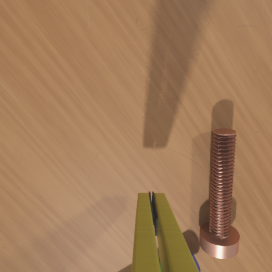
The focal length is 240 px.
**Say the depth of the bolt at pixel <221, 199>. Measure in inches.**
5.4

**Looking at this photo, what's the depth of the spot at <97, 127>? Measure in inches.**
5.5

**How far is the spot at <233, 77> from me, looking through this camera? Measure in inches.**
5.2

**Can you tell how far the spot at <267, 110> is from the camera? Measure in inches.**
5.5

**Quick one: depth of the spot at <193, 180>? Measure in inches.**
5.9

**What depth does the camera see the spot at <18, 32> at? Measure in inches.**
4.9

